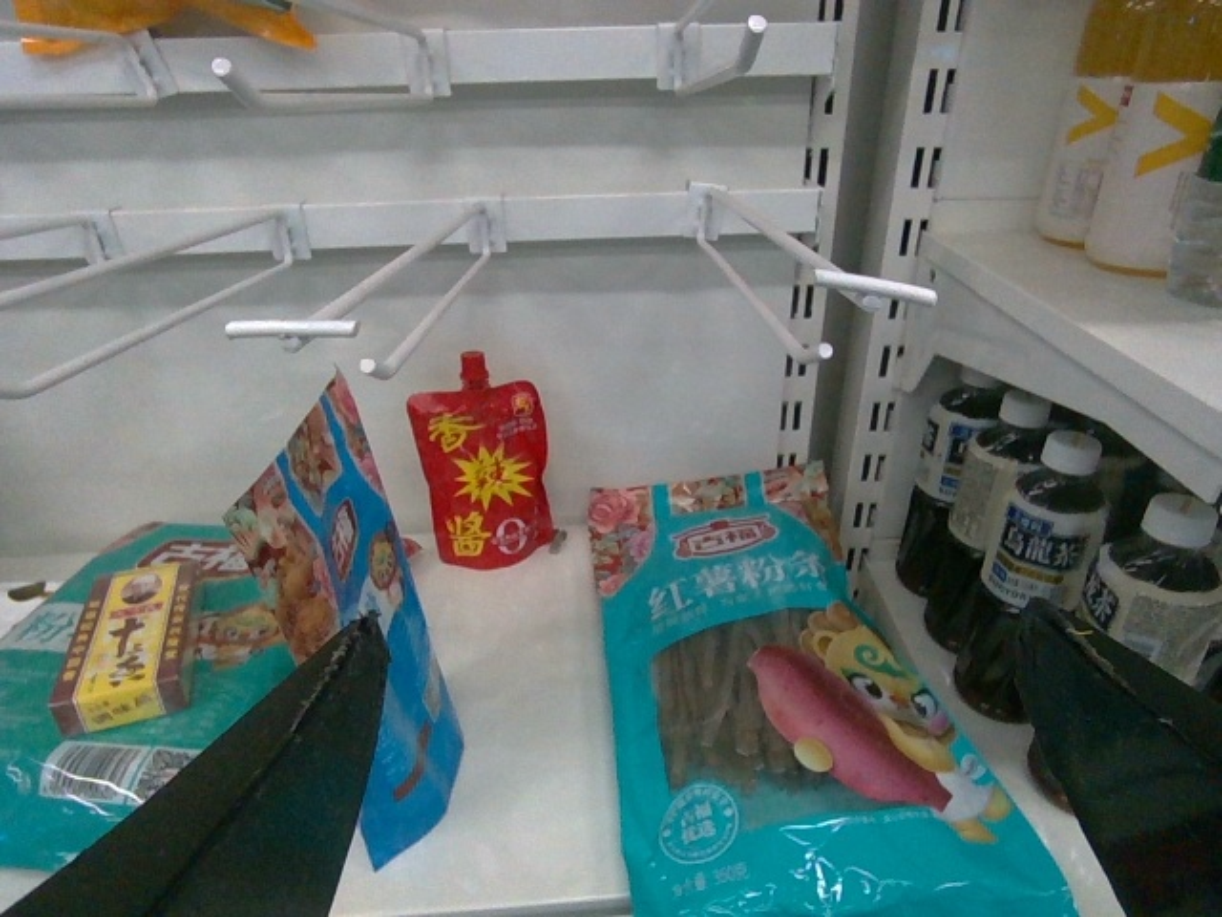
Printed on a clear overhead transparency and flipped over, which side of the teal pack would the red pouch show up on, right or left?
Left.
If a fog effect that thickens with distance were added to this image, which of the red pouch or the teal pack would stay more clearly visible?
The teal pack.
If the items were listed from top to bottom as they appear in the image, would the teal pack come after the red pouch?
Yes.
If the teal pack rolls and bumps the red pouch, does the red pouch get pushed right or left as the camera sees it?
Right.
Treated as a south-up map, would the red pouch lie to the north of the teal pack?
No.
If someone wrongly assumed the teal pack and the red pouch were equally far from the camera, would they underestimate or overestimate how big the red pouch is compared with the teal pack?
Underestimate.
